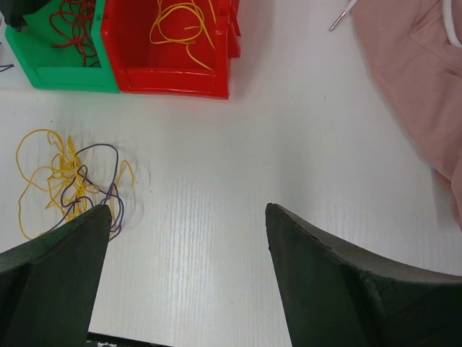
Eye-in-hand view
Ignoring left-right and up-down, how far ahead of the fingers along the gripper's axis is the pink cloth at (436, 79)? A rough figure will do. Approximately 14 centimetres.
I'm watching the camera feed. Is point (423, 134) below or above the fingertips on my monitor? In the picture, point (423, 134) is above the fingertips.
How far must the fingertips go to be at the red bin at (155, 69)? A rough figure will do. 20 centimetres.
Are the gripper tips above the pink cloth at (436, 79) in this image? No.
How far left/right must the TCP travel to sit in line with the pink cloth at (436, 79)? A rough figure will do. About 20 centimetres right.
